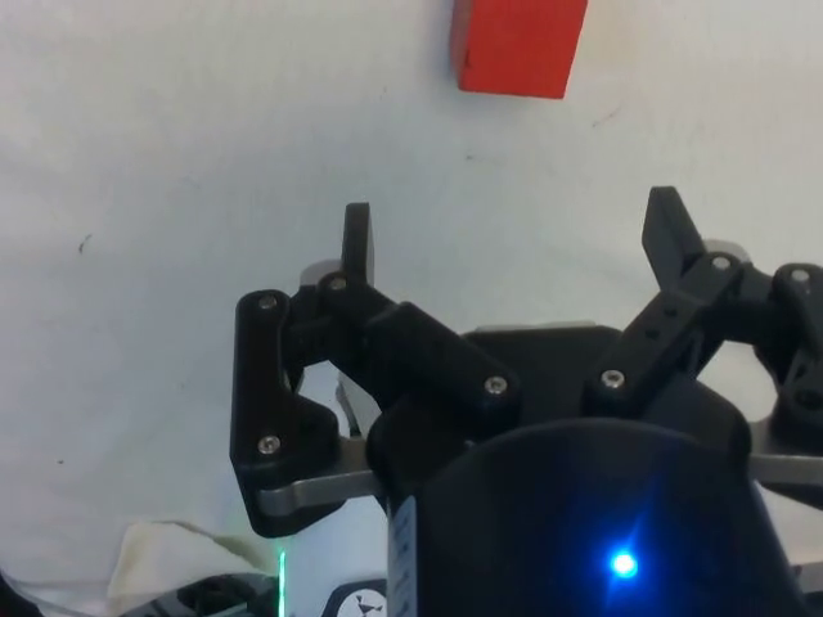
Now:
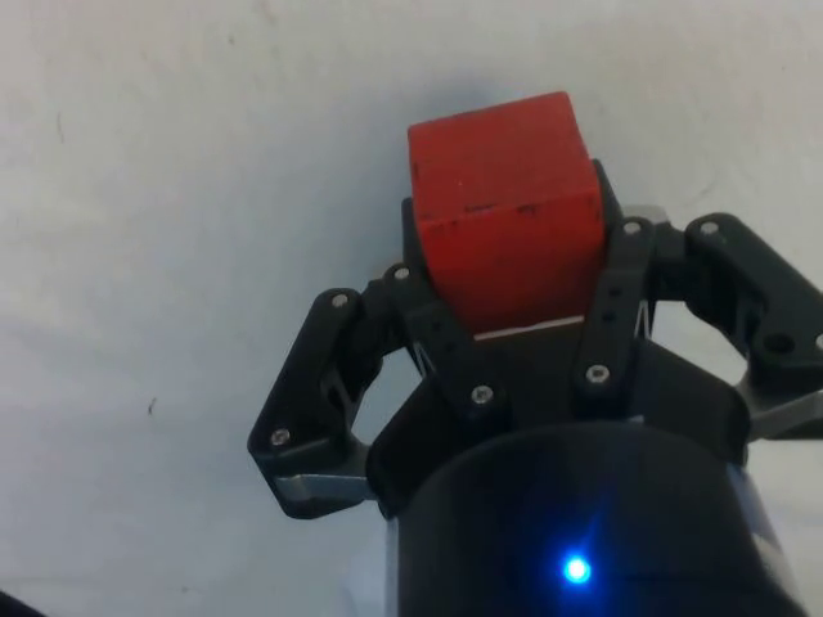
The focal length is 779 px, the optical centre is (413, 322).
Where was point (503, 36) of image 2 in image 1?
out of view
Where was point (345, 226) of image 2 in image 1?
[312, 88]
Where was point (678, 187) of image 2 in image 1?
[591, 106]
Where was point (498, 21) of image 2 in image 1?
out of view
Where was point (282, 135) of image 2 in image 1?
out of view
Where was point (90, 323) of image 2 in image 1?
[47, 142]
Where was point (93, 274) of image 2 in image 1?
[64, 90]
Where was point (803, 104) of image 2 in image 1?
[695, 52]
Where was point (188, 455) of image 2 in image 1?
[106, 305]
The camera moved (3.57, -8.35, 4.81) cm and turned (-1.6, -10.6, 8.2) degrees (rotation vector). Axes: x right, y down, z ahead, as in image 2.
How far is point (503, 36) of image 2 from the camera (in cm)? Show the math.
Same point in image 1: out of view, so can't triangulate
Estimated depth ~ 28.9 cm
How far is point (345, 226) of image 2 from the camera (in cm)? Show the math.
Same point in image 1: (312, 88)
Lens distortion: small
With the camera's turn undone = (312, 88) rotated by (1.6, 10.6, -8.2) degrees = (422, 73)
Parallax in y = 73 - 226 = -153 px
Pixels from centre = 73 - 322 = -249 px
Depth = (focal length * move down - pixels from centre * move ahead) / parallax = (779 * (-8.35) - (-249) * 4.81) / (-153) = (-6504.65 - (-1197.69)) / (-153) = -5306.96 / (-153) = 34.7 cm
